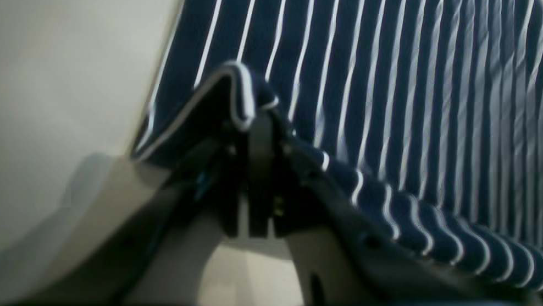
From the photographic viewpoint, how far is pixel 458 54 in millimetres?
338

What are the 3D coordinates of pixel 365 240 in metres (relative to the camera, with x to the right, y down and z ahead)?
(0.020, 0.018, 0.065)

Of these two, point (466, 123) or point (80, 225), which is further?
point (466, 123)

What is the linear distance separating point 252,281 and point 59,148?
0.15 m

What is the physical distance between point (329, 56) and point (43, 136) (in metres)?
0.22

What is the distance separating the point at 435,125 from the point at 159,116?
266 mm

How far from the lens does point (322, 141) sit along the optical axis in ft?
0.81

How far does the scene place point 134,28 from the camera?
0.20 metres

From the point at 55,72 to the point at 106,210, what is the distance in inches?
3.54

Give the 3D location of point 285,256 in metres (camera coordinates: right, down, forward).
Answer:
(0.010, 0.076, 0.223)

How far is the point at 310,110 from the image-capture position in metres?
0.25

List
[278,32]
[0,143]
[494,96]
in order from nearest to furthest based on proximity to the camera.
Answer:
1. [0,143]
2. [278,32]
3. [494,96]

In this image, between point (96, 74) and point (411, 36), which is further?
point (411, 36)

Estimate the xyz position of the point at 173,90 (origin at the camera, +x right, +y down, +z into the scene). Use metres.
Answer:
(-0.068, -0.043, 0.201)

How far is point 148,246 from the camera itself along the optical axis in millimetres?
60

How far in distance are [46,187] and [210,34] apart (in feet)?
0.48

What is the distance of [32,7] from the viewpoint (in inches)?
6.68

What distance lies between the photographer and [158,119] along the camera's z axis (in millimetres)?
193

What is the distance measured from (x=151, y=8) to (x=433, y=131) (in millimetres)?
280

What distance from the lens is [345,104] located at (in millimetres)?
265

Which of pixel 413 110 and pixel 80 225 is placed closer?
pixel 80 225

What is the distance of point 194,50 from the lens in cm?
21.1

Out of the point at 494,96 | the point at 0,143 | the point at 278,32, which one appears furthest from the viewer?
the point at 494,96
